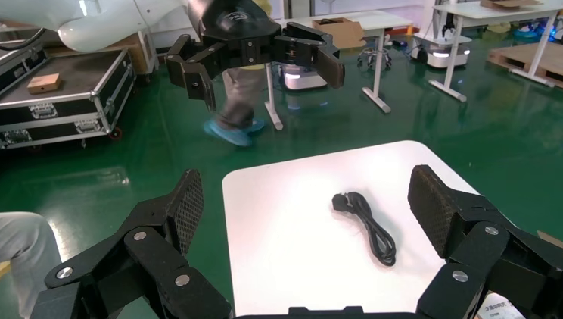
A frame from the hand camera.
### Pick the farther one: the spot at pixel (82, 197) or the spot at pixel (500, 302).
the spot at pixel (82, 197)

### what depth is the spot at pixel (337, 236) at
68.8 cm

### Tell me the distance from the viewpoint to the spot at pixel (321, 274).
61.5 cm

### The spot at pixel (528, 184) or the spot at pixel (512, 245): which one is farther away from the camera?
the spot at pixel (528, 184)

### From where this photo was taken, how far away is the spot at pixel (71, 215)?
159.3 cm

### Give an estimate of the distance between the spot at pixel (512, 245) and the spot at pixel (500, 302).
57.6 cm

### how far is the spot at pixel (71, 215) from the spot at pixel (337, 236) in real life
145.3 cm

